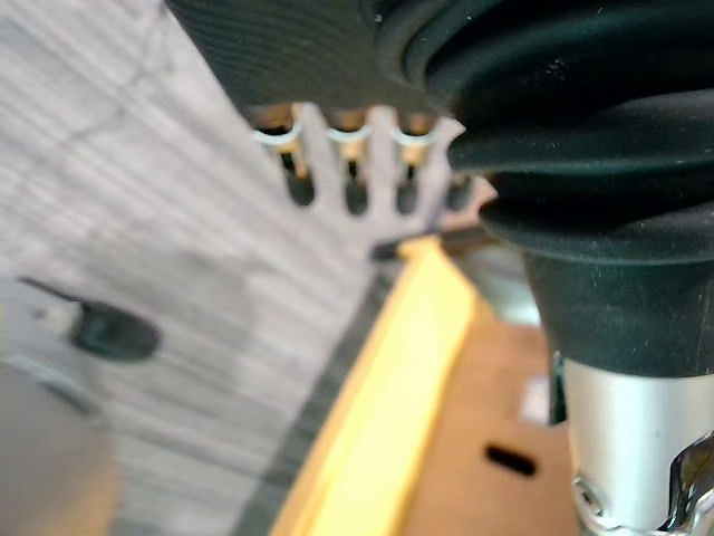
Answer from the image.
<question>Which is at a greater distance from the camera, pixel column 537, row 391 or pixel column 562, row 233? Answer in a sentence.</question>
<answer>Pixel column 537, row 391, it's more distant.</answer>
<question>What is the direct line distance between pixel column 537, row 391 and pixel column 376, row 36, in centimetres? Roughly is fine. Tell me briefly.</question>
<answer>Roughly 51 centimetres in a straight line.</answer>
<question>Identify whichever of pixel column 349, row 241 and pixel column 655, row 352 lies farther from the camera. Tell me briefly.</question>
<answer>Pixel column 349, row 241, by depth.</answer>
